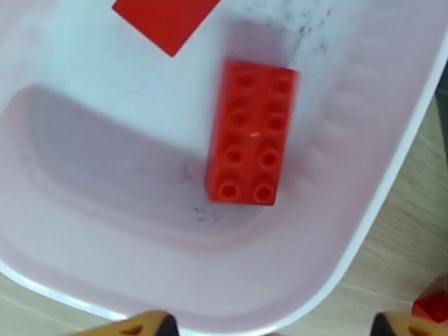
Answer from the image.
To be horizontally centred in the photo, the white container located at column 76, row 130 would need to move right.
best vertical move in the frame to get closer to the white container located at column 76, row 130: up
